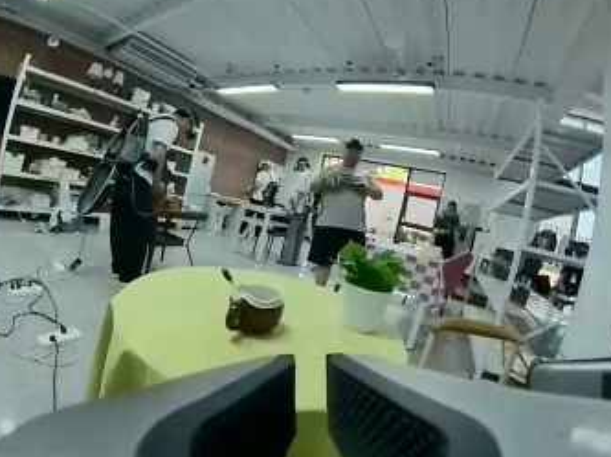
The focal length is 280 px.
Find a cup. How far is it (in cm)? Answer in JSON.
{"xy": [255, 314], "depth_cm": 43.1}
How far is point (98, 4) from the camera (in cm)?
245.0
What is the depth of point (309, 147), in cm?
523.2
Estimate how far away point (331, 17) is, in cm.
236.2
